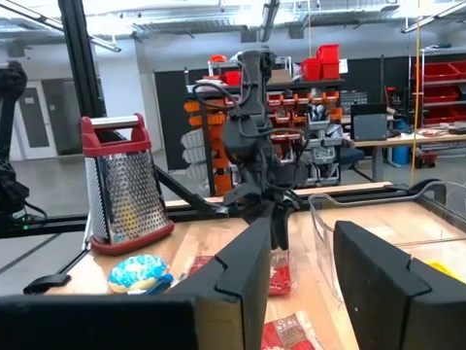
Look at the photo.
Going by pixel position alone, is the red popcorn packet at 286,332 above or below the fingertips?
below

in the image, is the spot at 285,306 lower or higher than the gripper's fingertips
lower

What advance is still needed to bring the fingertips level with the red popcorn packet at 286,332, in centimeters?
17.3 cm

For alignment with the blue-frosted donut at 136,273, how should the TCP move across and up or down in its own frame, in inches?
left by 8.4 in, down by 9.6 in

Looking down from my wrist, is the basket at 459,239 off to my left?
no

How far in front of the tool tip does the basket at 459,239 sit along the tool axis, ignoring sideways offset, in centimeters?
23.5 cm

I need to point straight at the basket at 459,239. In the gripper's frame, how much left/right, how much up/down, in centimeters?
right by 22.1 cm, down by 15.0 cm

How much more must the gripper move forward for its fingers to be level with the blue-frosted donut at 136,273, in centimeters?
29.2 cm

